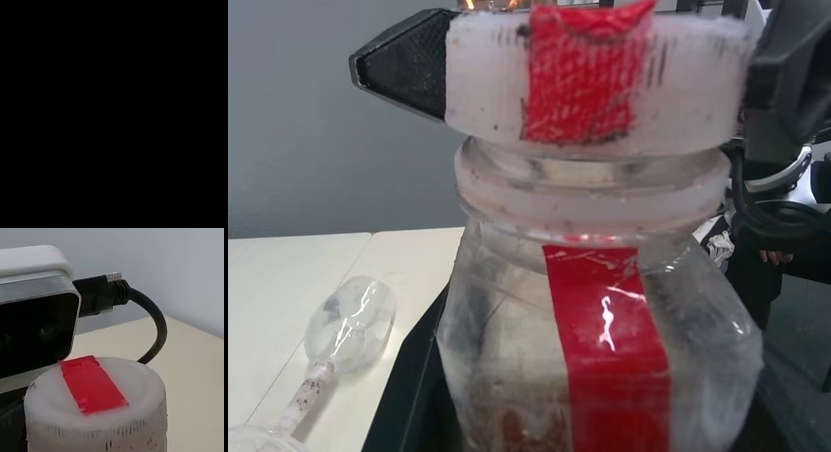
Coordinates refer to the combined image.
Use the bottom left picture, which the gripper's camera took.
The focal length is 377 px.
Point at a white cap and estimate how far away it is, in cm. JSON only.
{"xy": [94, 442], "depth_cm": 8.4}
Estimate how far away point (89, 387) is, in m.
0.096
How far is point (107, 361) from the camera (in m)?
0.109
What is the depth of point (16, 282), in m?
0.125
